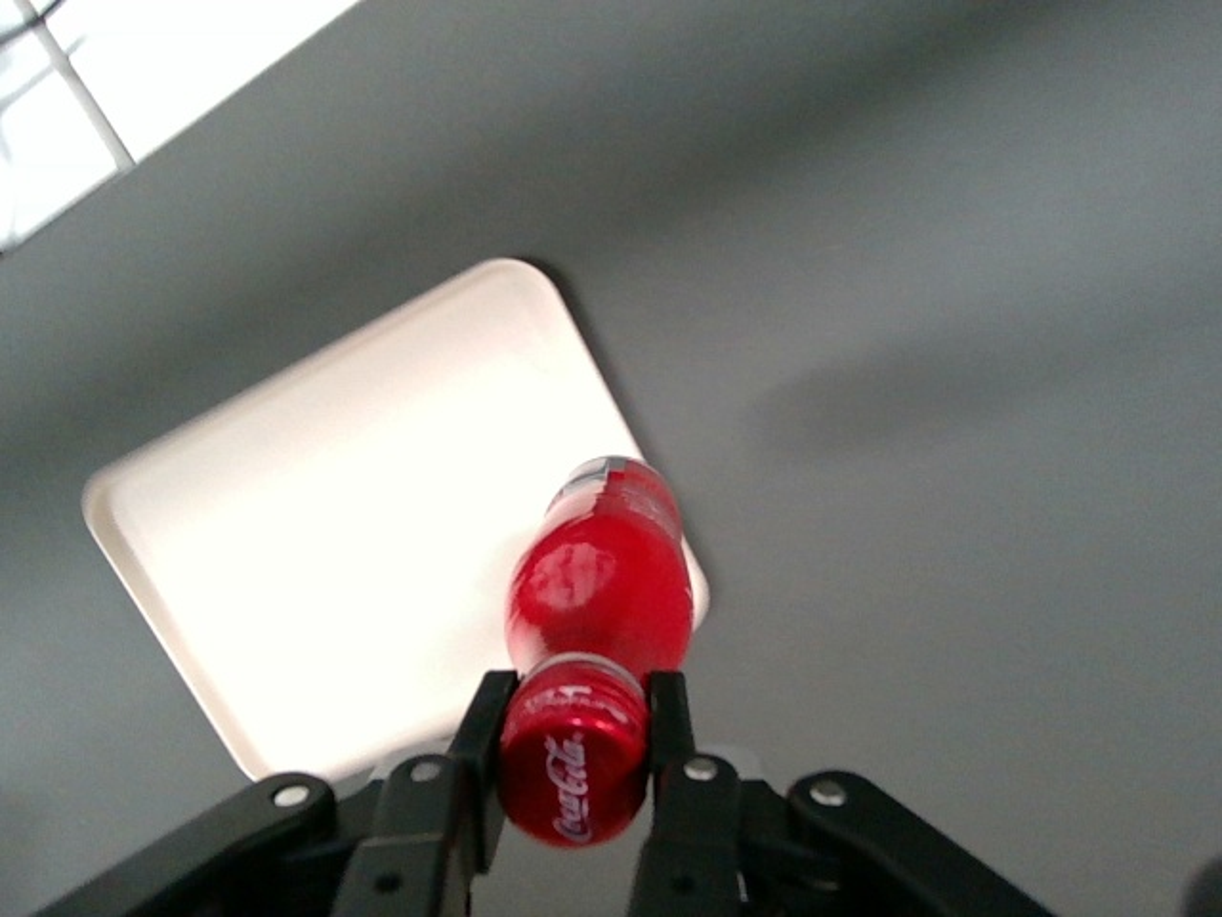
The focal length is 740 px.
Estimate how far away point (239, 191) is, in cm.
44.3
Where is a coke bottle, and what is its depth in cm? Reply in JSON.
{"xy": [600, 591], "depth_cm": 16.9}
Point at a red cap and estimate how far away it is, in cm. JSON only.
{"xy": [575, 740], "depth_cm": 12.1}
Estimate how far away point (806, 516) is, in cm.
45.1
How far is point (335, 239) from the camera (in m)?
0.443
